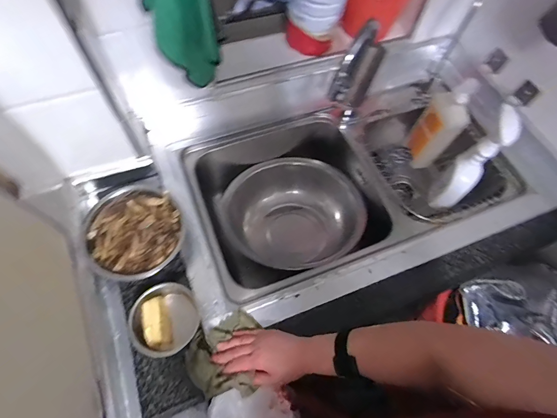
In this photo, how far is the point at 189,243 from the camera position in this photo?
0.67m

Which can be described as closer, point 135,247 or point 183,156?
point 135,247

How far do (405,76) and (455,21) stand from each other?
172 millimetres

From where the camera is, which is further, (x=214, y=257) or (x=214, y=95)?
(x=214, y=95)

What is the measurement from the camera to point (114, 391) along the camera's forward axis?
538 millimetres

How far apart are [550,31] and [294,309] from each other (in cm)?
73.6

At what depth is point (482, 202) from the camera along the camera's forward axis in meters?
0.78

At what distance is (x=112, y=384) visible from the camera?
1.765ft

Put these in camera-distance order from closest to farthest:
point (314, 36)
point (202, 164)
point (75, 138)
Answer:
point (75, 138), point (314, 36), point (202, 164)

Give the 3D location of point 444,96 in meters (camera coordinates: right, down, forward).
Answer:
(0.363, -0.247, 0.736)

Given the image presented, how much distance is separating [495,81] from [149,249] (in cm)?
90.4

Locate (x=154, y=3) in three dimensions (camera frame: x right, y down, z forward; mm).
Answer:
(-193, -319, 523)

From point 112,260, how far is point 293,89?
65.0cm

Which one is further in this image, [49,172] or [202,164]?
[202,164]

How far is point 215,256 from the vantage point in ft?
2.20

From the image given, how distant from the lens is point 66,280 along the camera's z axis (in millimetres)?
482

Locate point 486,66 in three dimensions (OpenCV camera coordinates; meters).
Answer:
(0.525, -0.359, 0.848)

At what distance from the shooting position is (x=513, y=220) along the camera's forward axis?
29.70 inches

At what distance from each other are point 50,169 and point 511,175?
0.98 meters

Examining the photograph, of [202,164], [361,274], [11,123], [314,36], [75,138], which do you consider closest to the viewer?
[11,123]

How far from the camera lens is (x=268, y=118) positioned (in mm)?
1013

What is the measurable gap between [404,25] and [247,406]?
1295 mm

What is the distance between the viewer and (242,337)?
58.1cm
